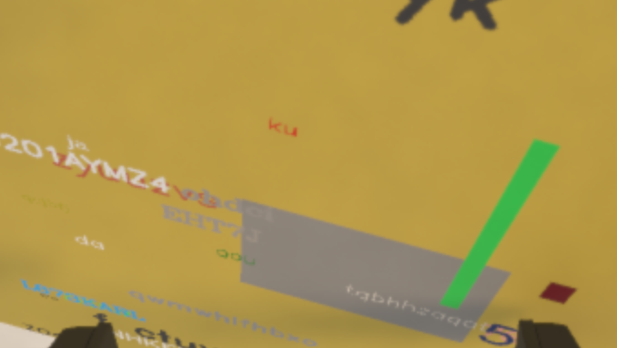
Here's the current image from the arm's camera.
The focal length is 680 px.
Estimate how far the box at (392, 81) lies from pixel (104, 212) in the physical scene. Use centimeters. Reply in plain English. Measured in 3D, the distance from pixel (104, 212) to the box at (392, 81) is 6.7 centimeters.
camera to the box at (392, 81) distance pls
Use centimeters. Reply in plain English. Seen from the camera, the box at (392, 81) lies at a depth of 7.7 centimeters.
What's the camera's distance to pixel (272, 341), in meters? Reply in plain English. Pixel (272, 341) lies at roughly 0.152 meters from the camera.
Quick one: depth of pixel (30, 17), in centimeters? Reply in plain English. Seen from the camera, pixel (30, 17) lies at a depth of 8.6 centimeters.
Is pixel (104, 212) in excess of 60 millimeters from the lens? Yes
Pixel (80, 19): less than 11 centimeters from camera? Yes
